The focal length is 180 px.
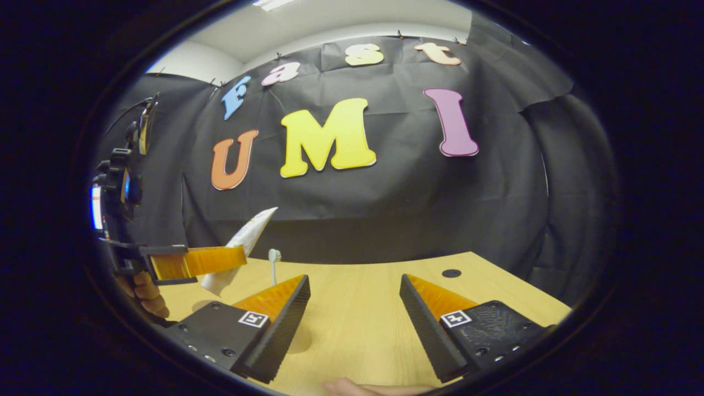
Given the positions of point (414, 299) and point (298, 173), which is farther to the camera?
point (298, 173)

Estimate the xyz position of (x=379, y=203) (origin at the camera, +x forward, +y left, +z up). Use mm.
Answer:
(533, -77, -1)

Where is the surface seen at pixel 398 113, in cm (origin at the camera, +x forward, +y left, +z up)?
(52.9, -15.6, 35.4)

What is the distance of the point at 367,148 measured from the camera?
1.809 ft

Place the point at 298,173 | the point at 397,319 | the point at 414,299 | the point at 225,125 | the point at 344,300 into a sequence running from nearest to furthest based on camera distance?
the point at 414,299, the point at 397,319, the point at 344,300, the point at 298,173, the point at 225,125

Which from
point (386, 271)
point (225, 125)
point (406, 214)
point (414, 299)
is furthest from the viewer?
point (225, 125)

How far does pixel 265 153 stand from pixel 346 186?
15.41 inches

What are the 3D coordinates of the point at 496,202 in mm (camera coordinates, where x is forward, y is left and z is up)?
(438, -469, 1)

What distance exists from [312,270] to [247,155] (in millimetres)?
604

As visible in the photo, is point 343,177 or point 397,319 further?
point 343,177

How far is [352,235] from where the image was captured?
1.823 feet

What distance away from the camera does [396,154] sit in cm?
52.5

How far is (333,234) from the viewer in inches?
22.27

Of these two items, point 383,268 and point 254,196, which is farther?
point 254,196

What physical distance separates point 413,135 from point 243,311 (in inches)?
23.67

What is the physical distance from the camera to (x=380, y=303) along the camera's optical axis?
11.95 inches

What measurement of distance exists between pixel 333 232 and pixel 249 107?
0.850 m

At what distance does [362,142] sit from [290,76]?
64.7 centimetres

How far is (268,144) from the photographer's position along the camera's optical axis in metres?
0.643

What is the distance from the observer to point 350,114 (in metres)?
0.569

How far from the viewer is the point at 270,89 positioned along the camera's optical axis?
66.6cm

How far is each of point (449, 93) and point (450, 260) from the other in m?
0.671

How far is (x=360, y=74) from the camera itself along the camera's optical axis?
58.4 centimetres
